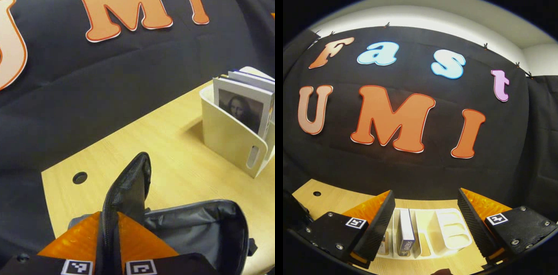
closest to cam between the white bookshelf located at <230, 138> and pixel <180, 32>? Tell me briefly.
The white bookshelf located at <230, 138> is the nearer one.
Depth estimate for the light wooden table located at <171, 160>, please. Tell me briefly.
The depth is 54.4 cm.
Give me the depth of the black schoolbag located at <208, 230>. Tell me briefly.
Depth: 30.8 cm.
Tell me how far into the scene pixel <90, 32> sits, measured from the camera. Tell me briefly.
About 41.9 cm.
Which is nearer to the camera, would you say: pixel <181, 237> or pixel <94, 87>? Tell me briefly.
Pixel <181, 237> is closer.
